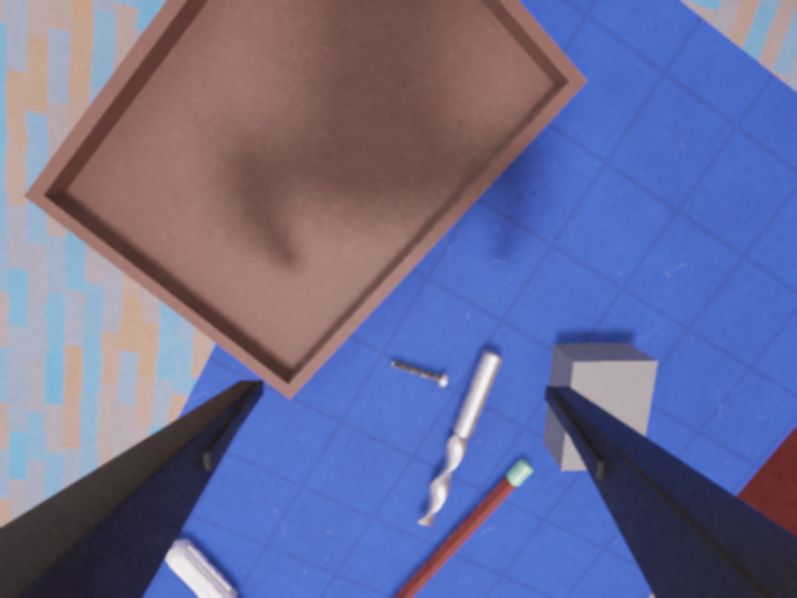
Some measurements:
Measured in the wrist cam image, the pencil's vertical distance from the end effector's aim line is 13.0 cm down.
To grasp the tray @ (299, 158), the jaws have to slide left.
To be level with the bolt, the gripper must still advance 8.3 cm.
Distance from the claw tips to the drill bit @ (463, 429) is estimated at 10.5 cm.
The TCP must translate sideways to align with pixel (154, 273), by 11.9 cm left.
